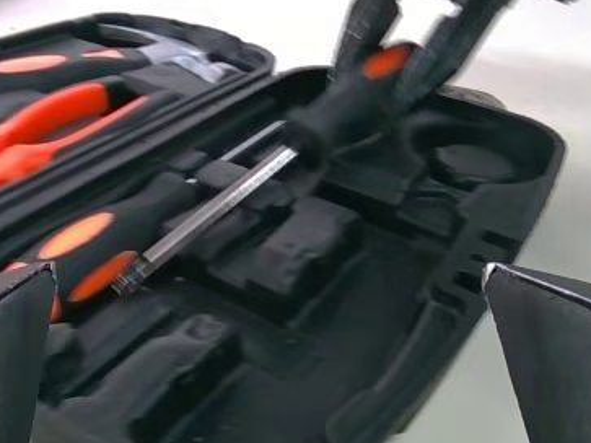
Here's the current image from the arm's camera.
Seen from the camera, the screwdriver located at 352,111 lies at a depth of 26.3 centimeters.
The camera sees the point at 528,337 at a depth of 9.5 centimeters.
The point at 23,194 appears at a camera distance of 21.4 centimeters.
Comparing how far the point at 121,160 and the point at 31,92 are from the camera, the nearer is the point at 121,160.
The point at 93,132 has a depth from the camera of 25.7 centimeters.
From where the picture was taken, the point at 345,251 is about 22.8 centimeters away.
